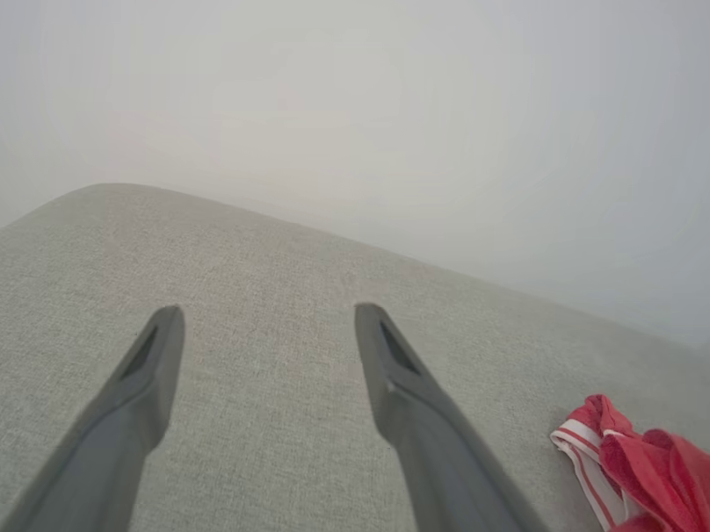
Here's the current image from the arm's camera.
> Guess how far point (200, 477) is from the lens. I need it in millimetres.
214 mm
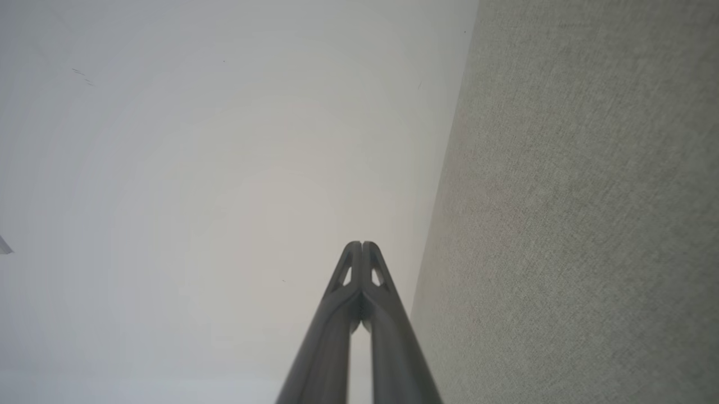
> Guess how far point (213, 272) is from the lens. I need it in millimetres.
626 mm
